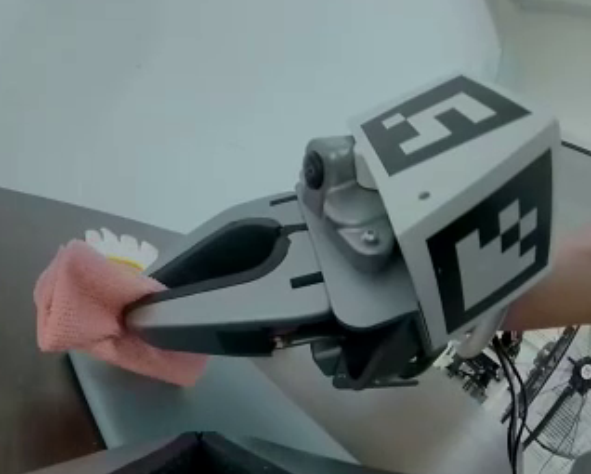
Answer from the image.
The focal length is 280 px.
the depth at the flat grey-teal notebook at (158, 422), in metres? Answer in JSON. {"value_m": 0.124}
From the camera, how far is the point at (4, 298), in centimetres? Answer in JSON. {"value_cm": 14.3}
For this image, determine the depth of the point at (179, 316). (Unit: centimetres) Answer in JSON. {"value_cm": 11.0}
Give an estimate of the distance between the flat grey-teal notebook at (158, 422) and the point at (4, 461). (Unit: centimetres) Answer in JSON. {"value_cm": 8.7}
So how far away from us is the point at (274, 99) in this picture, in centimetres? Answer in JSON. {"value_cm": 75.5}
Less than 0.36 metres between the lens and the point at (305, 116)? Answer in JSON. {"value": false}
